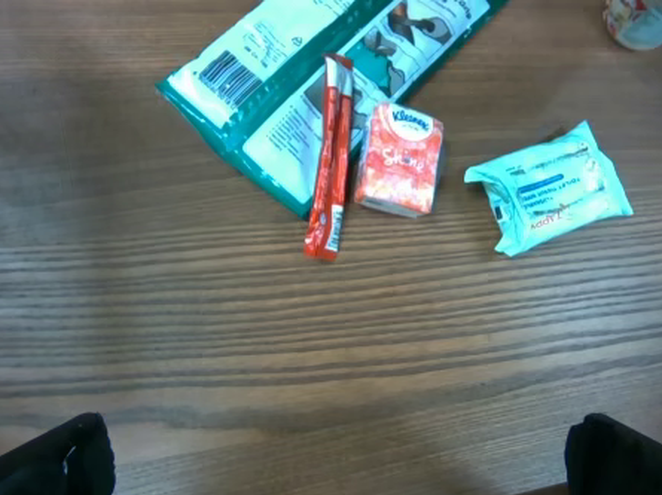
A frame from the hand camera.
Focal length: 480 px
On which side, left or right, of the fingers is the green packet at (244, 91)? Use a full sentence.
With the gripper as reference, the green packet at (244, 91) sits to the left.

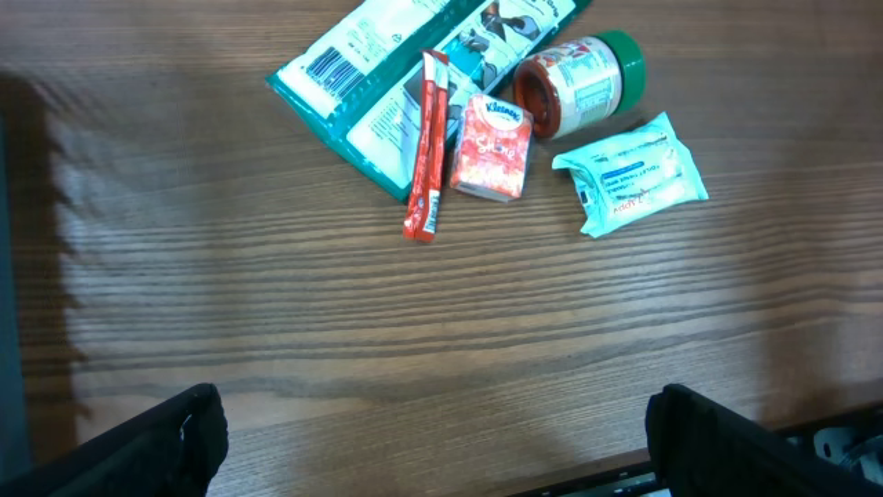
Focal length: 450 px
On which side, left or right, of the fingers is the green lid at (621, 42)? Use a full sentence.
With the gripper as reference, the green lid at (621, 42) sits to the right.

